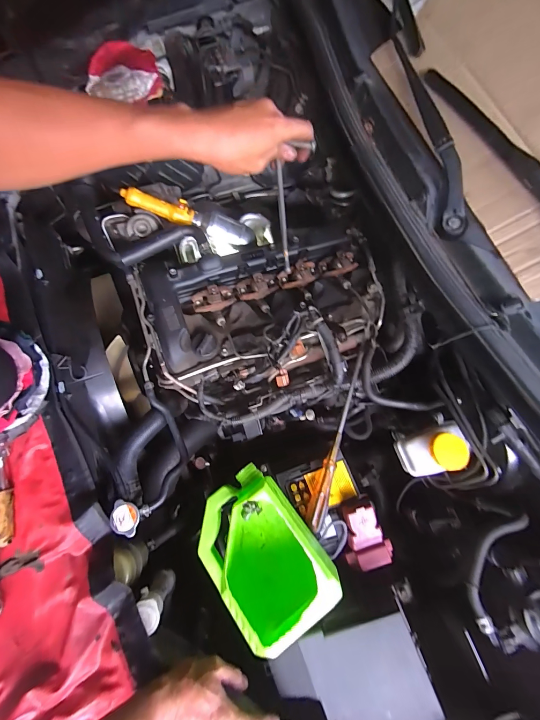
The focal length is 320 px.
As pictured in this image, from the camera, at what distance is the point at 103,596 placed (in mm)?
475

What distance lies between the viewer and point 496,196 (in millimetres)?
541

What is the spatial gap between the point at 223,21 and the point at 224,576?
4.228 feet

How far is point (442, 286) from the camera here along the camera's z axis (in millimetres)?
528

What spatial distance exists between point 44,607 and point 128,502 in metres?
0.194

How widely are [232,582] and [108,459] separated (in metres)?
0.303

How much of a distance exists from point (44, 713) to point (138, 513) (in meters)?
0.264

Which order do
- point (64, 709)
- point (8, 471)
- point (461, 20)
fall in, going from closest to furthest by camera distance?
point (64, 709) < point (8, 471) < point (461, 20)

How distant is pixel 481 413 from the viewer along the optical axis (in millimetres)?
557

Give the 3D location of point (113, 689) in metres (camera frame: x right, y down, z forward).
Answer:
(-0.221, 0.455, 0.460)

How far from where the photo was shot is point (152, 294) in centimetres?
61.0

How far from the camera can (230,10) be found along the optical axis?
0.812m

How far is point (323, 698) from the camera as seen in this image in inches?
19.29

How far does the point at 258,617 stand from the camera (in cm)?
54.5

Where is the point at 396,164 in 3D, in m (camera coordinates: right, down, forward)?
(0.227, -0.363, 0.597)

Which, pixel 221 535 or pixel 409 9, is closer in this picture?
pixel 221 535

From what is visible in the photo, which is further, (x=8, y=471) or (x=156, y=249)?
(x=156, y=249)

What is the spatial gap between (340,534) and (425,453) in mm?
199

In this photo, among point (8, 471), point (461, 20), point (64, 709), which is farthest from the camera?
point (461, 20)

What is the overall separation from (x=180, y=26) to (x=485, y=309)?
102.6cm

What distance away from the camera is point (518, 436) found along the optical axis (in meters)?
0.536

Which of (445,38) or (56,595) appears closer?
(56,595)

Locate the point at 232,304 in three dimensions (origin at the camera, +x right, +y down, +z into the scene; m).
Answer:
(-0.083, -0.120, 0.671)
